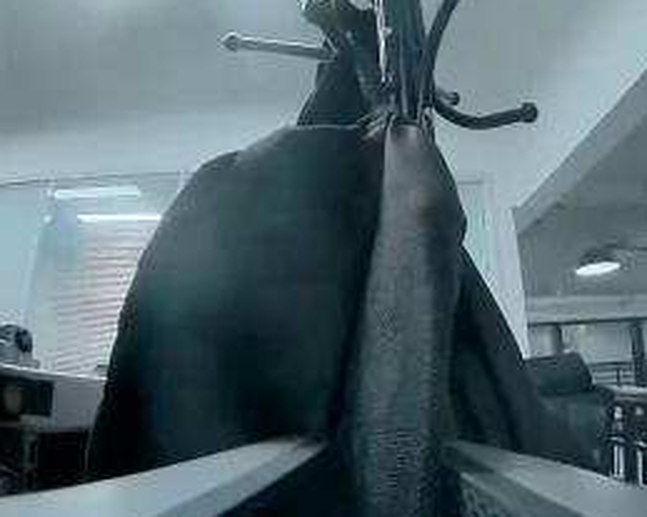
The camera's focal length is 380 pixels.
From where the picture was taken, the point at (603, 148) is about 1.5m away.
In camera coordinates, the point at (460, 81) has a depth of 2.4m.
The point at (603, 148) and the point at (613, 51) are 0.5m apart.
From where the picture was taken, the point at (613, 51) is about 1.2m away.
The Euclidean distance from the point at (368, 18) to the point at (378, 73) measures 0.2m.
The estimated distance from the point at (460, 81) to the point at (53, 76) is 3.2m.
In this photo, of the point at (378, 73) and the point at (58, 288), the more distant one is the point at (58, 288).
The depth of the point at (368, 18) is 0.4m.
